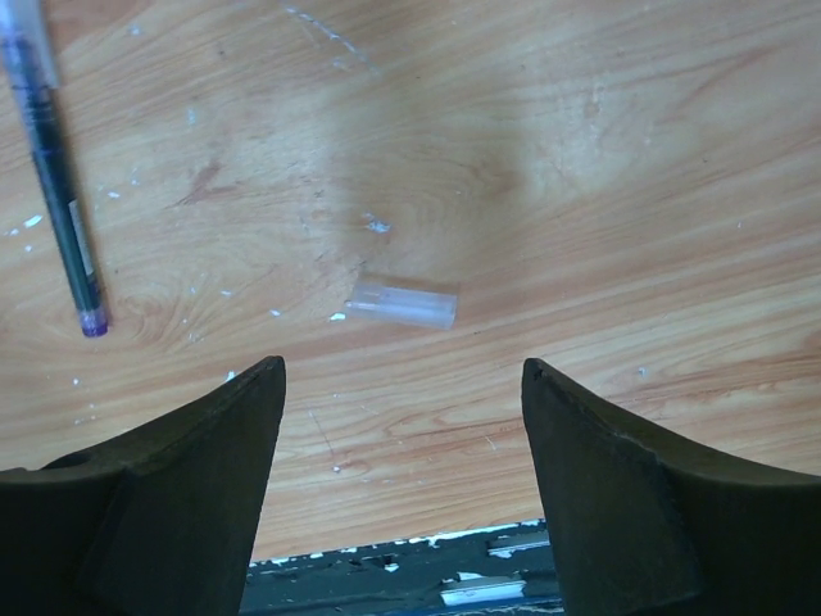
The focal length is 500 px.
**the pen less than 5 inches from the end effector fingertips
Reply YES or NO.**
NO

